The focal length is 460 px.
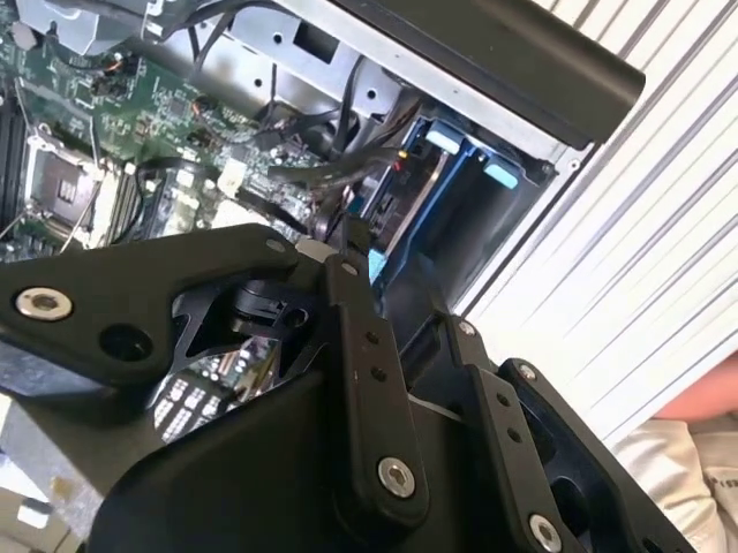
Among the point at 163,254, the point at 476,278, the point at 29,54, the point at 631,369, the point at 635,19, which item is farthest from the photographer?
the point at 631,369

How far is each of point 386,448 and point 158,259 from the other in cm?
5.3

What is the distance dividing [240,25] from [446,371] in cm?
23.9

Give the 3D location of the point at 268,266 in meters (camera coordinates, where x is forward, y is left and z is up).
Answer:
(0.099, 0.022, 0.002)

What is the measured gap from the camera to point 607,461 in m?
0.092

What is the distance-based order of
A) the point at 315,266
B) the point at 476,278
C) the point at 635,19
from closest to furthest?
the point at 315,266, the point at 476,278, the point at 635,19

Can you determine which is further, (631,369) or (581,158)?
(631,369)

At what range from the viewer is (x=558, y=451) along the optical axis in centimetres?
9.8

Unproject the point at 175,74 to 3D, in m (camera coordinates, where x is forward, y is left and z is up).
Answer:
(0.352, 0.149, 0.156)

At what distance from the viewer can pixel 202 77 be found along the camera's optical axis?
0.359m

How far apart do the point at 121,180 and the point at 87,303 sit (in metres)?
0.375

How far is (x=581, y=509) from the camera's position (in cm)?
8.9

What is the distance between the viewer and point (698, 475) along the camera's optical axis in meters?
0.544

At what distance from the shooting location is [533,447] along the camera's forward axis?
82 mm

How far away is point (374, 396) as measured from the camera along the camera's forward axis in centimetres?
7.5

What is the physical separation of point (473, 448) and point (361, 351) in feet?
0.087

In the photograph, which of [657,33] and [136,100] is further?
[136,100]

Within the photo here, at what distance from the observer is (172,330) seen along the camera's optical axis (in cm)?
7.3

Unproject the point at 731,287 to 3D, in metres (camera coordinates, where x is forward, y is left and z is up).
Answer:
(0.386, -0.311, -0.010)

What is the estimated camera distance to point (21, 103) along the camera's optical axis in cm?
36.9

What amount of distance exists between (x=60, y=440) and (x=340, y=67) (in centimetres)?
24.3

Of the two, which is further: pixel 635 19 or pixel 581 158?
pixel 635 19

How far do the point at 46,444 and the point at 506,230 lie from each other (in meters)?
0.223
